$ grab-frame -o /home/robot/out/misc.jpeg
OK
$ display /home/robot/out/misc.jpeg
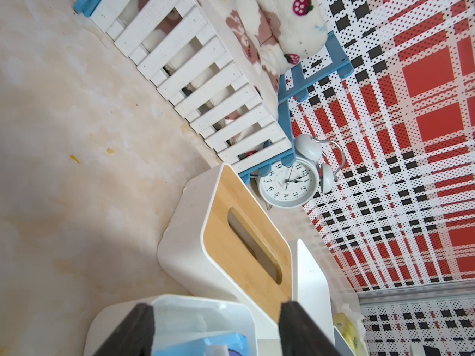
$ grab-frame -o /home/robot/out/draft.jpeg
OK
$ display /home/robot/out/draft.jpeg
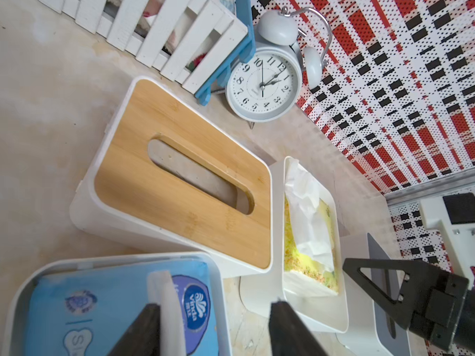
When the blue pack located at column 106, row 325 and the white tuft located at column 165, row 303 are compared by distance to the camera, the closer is the white tuft.
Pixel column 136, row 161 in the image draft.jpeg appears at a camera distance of 6.4 inches.
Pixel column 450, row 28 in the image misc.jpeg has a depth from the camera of 18.4 inches.
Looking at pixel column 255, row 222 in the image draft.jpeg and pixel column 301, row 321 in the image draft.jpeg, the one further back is pixel column 255, row 222 in the image draft.jpeg.
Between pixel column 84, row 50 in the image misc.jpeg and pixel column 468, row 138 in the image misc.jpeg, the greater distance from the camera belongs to pixel column 468, row 138 in the image misc.jpeg.
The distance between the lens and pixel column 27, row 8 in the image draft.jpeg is 7.8 inches.
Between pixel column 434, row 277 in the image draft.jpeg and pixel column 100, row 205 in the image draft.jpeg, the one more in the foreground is pixel column 100, row 205 in the image draft.jpeg.
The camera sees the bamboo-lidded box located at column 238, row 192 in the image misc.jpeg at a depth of 10.9 inches.
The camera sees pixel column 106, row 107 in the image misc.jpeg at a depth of 8.9 inches.
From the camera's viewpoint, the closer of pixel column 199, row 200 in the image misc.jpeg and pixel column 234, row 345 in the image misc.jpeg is pixel column 234, row 345 in the image misc.jpeg.
